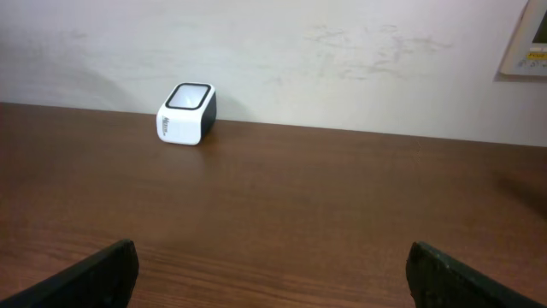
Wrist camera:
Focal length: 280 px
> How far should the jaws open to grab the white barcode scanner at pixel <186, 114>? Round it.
12 cm, roughly.
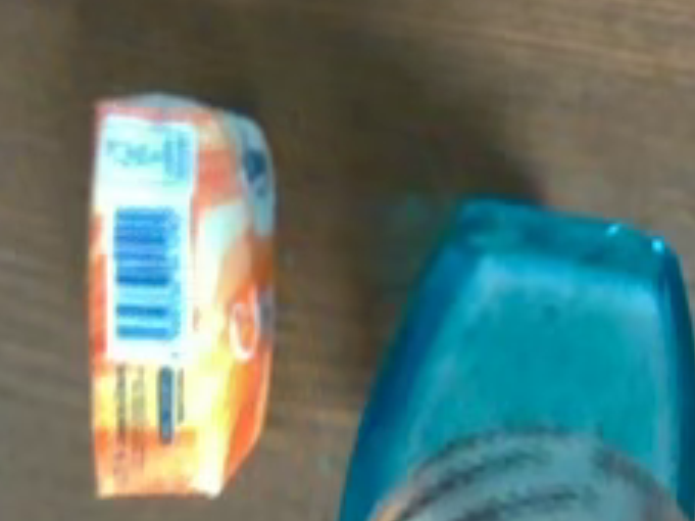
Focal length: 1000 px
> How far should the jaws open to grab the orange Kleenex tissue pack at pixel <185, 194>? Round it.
4 cm, roughly.
